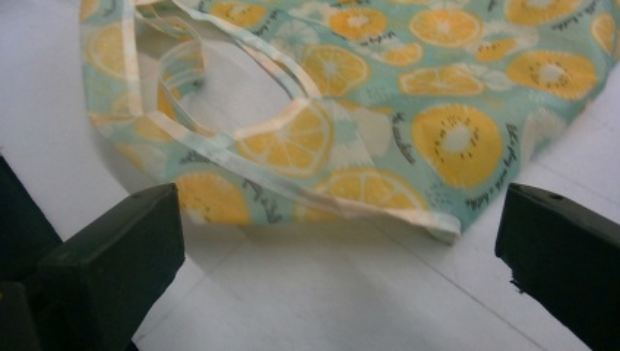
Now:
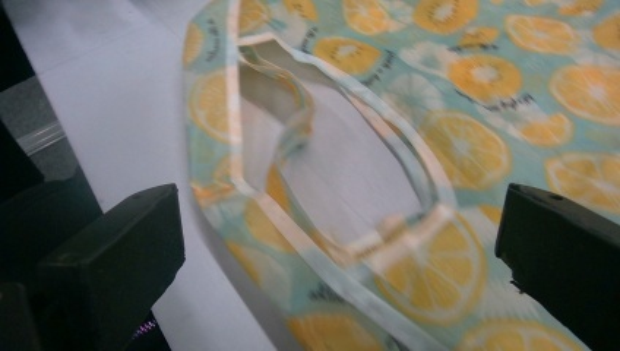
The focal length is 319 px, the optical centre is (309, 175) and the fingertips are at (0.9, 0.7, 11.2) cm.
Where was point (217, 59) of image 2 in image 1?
[113, 14]
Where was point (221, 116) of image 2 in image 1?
[118, 59]
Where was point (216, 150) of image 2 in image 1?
[114, 87]
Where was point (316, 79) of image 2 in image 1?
[215, 36]
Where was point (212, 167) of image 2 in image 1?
[110, 101]
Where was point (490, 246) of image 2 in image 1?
[339, 122]
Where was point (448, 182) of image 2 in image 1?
[319, 94]
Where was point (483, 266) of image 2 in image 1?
[331, 135]
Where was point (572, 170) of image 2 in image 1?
[420, 79]
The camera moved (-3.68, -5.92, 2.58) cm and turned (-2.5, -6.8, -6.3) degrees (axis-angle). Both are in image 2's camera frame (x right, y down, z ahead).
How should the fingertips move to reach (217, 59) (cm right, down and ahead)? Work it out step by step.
Match in image 1: (113, 14)
Lens distortion: small
Corrected for the turn = (113, 14) rotated by (2.5, 6.8, 6.3) degrees = (176, -12)
Shift in y = -12 - 59 = -71 px
Pixels from centre = -12 - 175 = -187 px
Depth = (focal length * move down - pixels from centre * move ahead) / shift = (319 * (-5.92) - (-187) * 2.58) / (-71) = (-1888.48 - (-482.46)) / (-71) = -1406.02 / (-71) = 19.8 cm
Right of the camera = (x - centre x) * depth / focal length = (217 - 309) * 19.8 / 319 = -5.7 cm
Down from the camera = (y - centre y) * depth / focal length = (59 - 175) * 19.8 / 319 = -7.2 cm
From the fingertips = (right, down, depth) - fingertips = (-5.7, -7.2, 19.8) - (0.9, 0.7, 11.2) = (-6.6, -7.9, 8.6) cm
Would the fingertips close on that exact spot? no
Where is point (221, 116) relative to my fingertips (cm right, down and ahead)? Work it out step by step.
Match in image 1: (118, 59)
Lens distortion: small
Corrected for the turn = (118, 59) rotated by (2.5, 6.8, 6.3) degrees = (177, 33)
Shift in y = 33 - 116 = -83 px
Pixels from centre = 33 - 175 = -142 px
Depth = (focal length * move down - pixels from centre * move ahead) / shift = (319 * (-5.92) - (-142) * 2.58) / (-83) = (-1888.48 - (-366.36)) / (-83) = -1522.12 / (-83) = 18.3 cm
Right of the camera = (x - centre x) * depth / focal length = (221 - 309) * 18.3 / 319 = -5.0 cm
Down from the camera = (y - centre y) * depth / focal length = (116 - 175) * 18.3 / 319 = -3.4 cm
From the fingertips = (right, down, depth) - fingertips = (-5.0, -3.4, 18.3) - (0.9, 0.7, 11.2) = (-5.9, -4.1, 7.1) cm
Would the fingertips close on that exact spot? no
